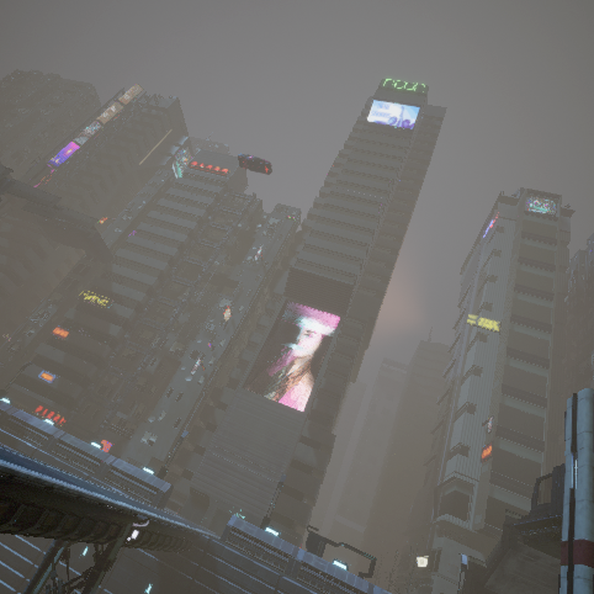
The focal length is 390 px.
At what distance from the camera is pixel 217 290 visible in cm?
6129

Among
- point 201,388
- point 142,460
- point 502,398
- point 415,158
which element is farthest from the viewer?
point 415,158

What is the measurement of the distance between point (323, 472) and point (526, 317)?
3856 cm

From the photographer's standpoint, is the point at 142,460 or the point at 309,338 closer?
the point at 142,460

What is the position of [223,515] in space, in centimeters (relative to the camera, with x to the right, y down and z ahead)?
(-788, 2323, 4110)

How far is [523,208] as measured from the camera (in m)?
73.5

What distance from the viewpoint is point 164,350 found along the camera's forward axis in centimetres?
5371

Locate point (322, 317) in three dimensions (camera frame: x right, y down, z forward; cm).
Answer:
(447, 382, 7356)

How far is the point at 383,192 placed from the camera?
64398mm

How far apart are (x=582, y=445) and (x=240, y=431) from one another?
110 feet

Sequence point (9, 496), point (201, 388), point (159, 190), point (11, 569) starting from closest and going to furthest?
point (9, 496) → point (11, 569) → point (201, 388) → point (159, 190)

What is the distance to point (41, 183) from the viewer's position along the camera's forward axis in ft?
226

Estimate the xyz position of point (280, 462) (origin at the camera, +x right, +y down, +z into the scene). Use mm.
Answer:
(-1986, 18595, 43850)

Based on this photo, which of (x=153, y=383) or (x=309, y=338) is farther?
(x=309, y=338)

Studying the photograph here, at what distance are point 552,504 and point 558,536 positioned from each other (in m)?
1.70

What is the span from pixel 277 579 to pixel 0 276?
60.9 metres

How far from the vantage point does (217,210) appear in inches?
2609

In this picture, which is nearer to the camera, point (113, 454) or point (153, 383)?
point (113, 454)

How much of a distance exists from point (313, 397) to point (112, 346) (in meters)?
28.2

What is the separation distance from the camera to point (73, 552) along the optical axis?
97.9ft

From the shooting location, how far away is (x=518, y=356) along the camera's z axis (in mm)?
57033

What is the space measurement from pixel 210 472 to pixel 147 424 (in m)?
10.7

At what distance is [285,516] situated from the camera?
43845 millimetres
